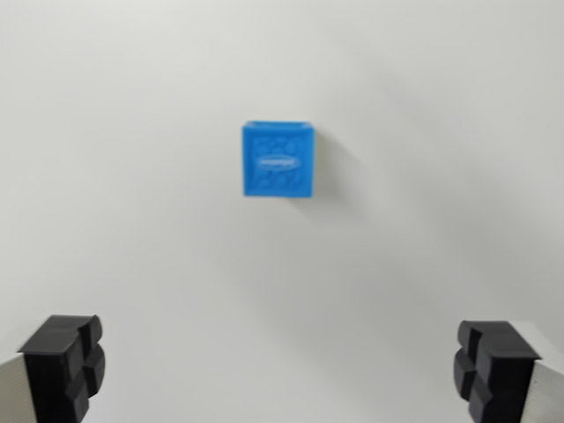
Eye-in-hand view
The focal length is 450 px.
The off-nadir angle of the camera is 15°.
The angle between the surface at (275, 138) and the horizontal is 2°.
